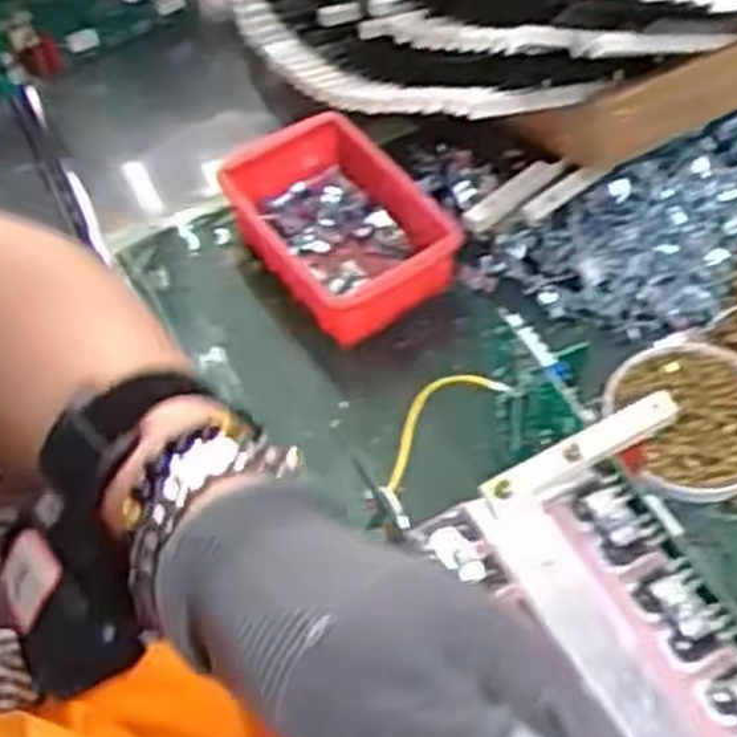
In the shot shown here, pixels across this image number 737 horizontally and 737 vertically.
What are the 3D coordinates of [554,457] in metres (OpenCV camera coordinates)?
(0.081, 0.038, 0.451)

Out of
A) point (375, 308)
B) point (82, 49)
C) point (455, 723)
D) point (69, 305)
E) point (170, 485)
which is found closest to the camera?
point (455, 723)

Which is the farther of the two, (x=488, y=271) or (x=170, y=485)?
(x=488, y=271)

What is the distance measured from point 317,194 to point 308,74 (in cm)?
10.0

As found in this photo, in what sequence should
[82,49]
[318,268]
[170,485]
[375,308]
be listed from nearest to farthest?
[170,485] → [375,308] → [318,268] → [82,49]

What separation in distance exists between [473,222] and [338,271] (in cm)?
9.3

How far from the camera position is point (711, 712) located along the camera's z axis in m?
0.391

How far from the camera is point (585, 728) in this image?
26.7cm

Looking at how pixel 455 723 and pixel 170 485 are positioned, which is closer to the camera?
pixel 455 723

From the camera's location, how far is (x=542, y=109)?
2.047ft

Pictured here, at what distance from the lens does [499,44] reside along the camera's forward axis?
2.106 ft

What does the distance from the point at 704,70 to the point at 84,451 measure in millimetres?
485

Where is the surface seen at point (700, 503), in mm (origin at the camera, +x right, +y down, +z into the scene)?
(180, 73, 563)

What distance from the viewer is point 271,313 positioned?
69.1 cm

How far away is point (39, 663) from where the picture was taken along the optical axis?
1.139ft

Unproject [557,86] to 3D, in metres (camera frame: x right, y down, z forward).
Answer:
(0.114, -0.171, 0.621)

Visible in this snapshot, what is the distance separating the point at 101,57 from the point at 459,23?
0.341 metres

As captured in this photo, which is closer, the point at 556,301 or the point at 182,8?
the point at 556,301

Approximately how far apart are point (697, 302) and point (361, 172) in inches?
9.62

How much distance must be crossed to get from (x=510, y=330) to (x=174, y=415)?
0.702 ft

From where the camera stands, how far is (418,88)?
25.85 inches

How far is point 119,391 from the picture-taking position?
0.352 meters

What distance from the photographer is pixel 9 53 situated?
800 millimetres
